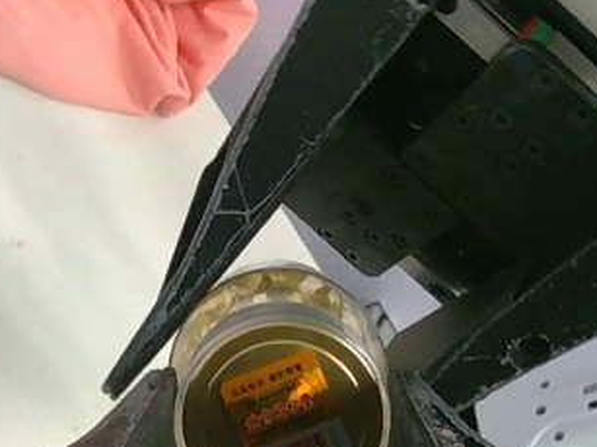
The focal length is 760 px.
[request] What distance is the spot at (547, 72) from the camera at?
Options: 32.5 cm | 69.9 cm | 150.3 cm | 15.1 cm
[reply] 15.1 cm
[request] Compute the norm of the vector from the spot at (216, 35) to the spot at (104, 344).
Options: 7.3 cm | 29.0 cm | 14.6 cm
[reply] 29.0 cm
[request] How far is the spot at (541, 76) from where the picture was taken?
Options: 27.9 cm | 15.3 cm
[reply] 15.3 cm
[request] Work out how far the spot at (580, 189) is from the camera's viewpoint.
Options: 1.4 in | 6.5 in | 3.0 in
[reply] 6.5 in
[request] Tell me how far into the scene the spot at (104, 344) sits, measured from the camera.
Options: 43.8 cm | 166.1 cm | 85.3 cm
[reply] 43.8 cm
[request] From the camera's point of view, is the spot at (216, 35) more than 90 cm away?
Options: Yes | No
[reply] No
